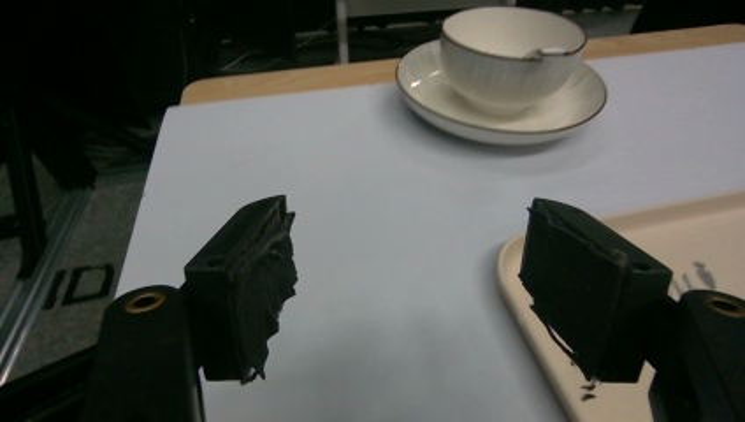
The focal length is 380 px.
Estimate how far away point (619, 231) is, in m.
0.244
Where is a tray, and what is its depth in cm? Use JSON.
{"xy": [689, 232], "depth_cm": 24.5}
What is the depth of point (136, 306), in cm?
6.7
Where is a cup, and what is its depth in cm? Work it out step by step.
Position in the image: (494, 65)
Opposite edges: (441, 60), (578, 60)
Span in pixels = 578 - 441 = 137 px
Actual span ≈ 10.1 cm
Depth = focal length * actual span / span in pixels = 380 * 10.1 / 137 = 28.0 cm
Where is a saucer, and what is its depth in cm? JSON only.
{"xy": [554, 118], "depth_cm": 32.7}
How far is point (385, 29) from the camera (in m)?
2.090
